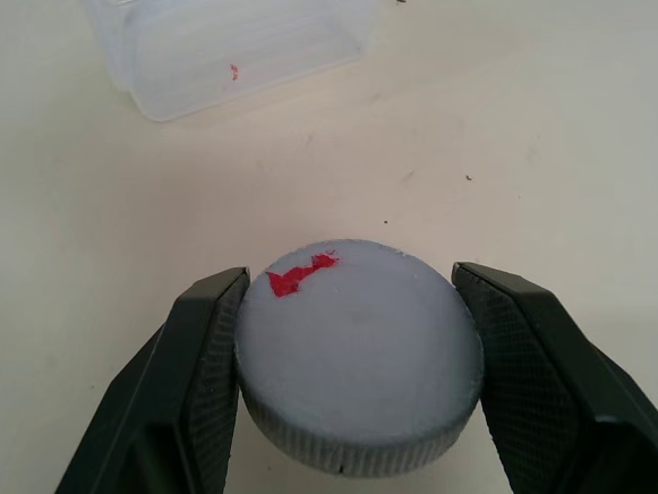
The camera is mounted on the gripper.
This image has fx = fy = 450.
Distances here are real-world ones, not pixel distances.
**Please estimate how far the point at (430, 332) lies from the point at (471, 359).**
0.8 cm.

**how far away is the point at (338, 67) from the camera in this shot
A) 14.1 cm
B) 9.4 cm
C) 6.2 cm
D) 21.2 cm**
D)

**Estimate the distance from the camera to the point at (334, 264).
A) 9.3 cm
B) 20.3 cm
C) 13.7 cm**
A)

**Which has the lower depth value, the point at (322, 273) or the point at (305, 427)?
A) the point at (305, 427)
B) the point at (322, 273)**
A)

